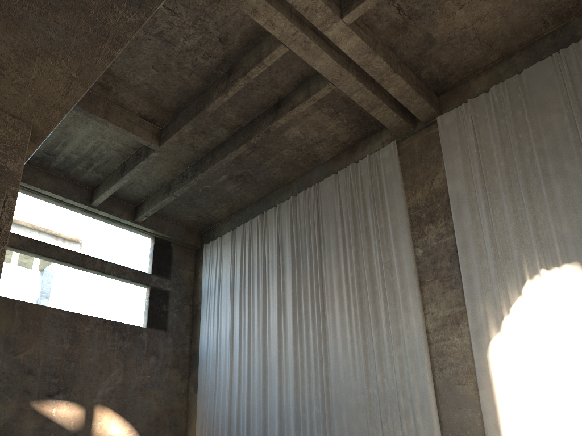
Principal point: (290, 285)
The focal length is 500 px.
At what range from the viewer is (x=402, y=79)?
10.4 meters

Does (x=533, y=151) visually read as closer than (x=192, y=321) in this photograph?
Yes

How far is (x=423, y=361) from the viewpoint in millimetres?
9956

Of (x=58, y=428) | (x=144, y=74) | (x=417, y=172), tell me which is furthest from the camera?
(x=58, y=428)

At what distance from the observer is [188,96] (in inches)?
450

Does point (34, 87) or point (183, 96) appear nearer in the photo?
point (34, 87)

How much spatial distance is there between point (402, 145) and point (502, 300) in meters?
4.83

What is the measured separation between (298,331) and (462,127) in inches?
239

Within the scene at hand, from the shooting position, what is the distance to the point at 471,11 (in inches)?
376

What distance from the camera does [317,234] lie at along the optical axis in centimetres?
1304

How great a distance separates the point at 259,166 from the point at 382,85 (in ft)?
14.9

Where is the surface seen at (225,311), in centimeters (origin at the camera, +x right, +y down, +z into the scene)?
(-198, 80, 1508)

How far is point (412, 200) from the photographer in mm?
11396

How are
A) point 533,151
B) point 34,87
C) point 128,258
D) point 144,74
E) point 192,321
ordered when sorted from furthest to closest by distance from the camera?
1. point 128,258
2. point 192,321
3. point 144,74
4. point 533,151
5. point 34,87

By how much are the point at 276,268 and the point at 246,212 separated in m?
2.96

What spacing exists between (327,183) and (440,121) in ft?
10.9

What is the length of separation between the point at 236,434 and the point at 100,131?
8518 millimetres

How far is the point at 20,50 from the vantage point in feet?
11.3

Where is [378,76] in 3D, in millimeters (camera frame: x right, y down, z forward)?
(1797, -4311, 10286)

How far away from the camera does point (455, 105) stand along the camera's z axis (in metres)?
11.2

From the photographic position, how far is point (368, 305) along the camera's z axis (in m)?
11.4

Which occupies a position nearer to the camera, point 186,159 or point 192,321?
point 186,159

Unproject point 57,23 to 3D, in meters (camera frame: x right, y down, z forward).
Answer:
(-1.52, -1.71, 3.25)
